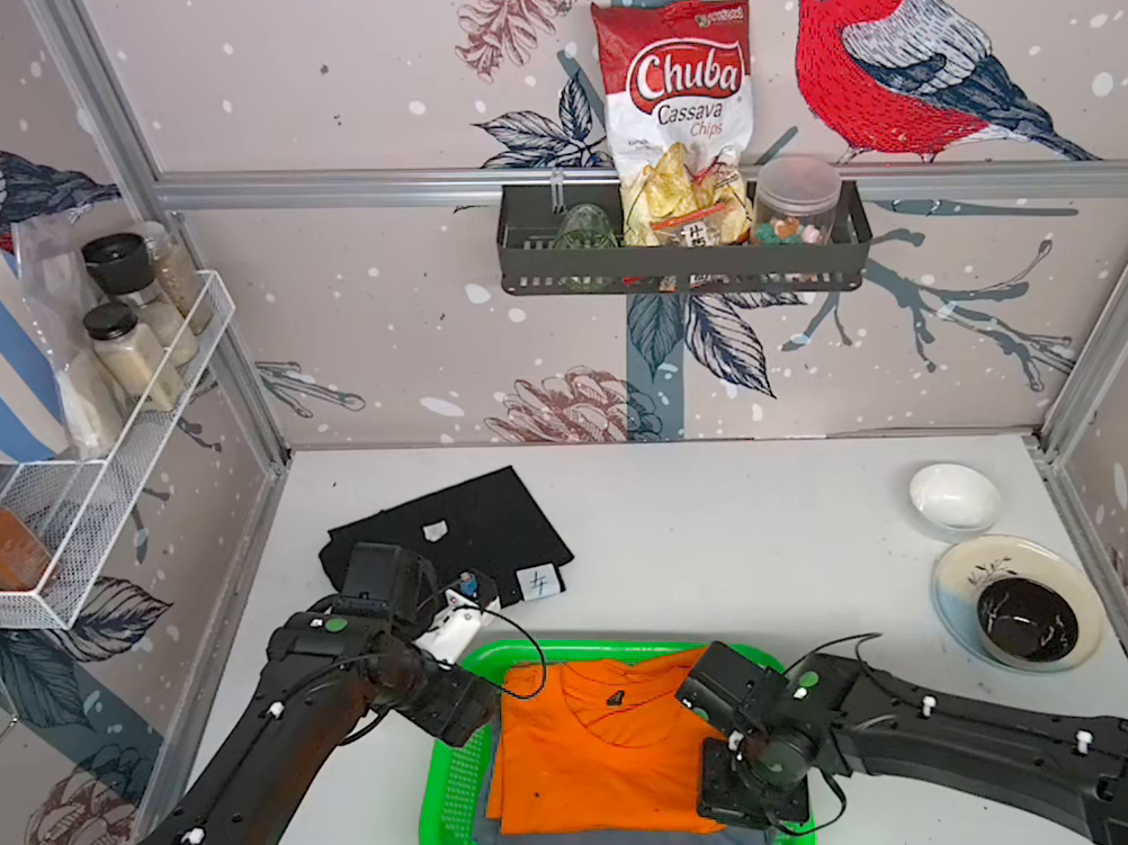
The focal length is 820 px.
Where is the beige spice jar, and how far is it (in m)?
(142, 369), 0.784 m
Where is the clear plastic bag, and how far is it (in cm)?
(57, 289), 71.7 cm
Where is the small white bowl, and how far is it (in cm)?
(949, 496), 112.7 cm
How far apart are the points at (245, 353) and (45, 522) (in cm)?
45.7
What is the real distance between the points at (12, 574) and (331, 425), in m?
0.628
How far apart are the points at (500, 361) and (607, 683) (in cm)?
52.2
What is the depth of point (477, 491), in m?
1.181
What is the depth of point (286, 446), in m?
1.265
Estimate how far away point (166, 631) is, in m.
1.010
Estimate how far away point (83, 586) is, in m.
0.688
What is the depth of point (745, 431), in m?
1.265
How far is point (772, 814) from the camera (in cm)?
71.3
